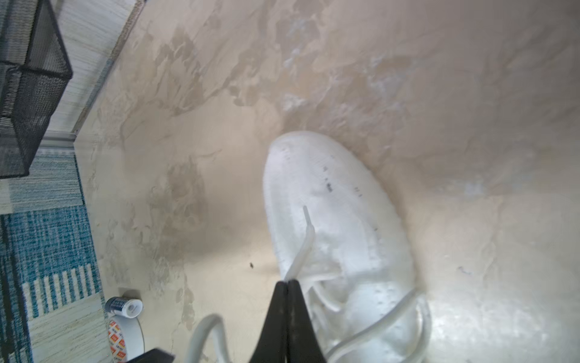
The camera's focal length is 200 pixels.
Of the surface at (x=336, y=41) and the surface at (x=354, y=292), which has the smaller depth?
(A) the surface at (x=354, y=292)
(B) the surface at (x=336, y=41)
A
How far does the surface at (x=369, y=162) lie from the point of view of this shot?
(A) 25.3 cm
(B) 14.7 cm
B
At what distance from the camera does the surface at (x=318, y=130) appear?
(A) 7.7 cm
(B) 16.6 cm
B
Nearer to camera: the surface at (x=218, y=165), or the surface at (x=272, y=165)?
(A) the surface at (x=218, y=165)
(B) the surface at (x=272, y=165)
B
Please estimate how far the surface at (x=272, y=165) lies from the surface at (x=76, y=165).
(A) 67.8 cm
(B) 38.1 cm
A
